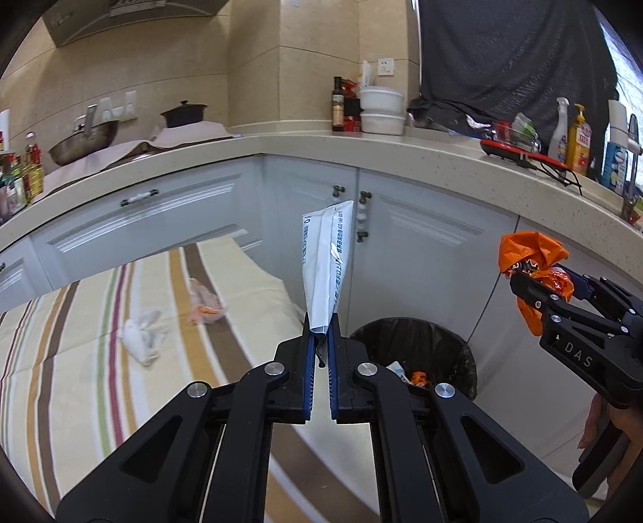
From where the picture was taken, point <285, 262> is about 35 inches away.
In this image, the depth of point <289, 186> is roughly 28 inches.
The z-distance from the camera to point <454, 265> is 16 inches.
